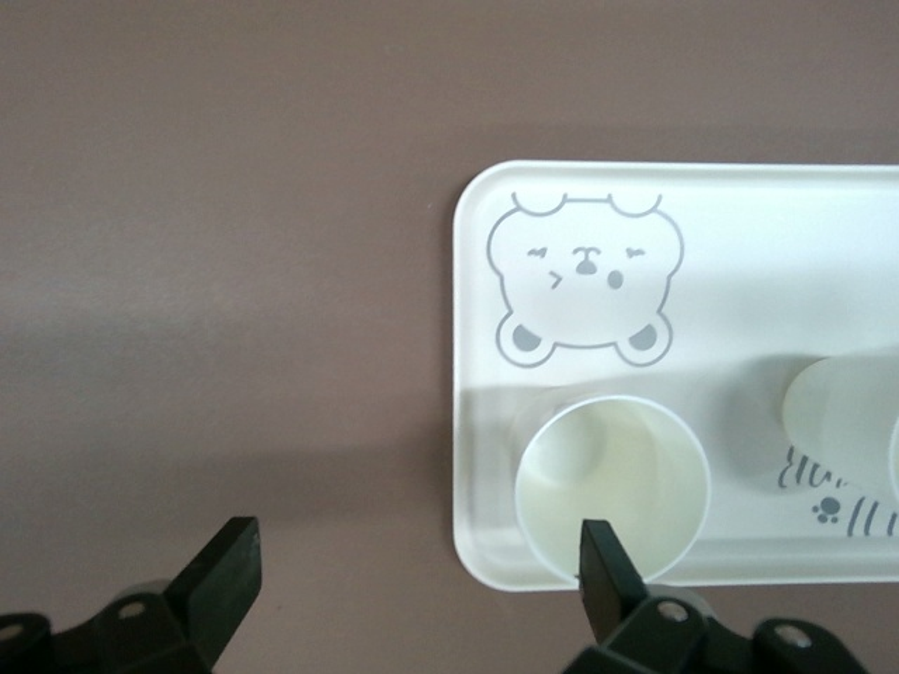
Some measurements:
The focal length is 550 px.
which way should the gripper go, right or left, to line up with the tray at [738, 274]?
right

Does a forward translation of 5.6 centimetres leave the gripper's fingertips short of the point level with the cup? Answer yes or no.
yes

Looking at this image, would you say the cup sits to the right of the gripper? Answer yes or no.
yes

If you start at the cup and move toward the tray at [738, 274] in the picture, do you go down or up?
up

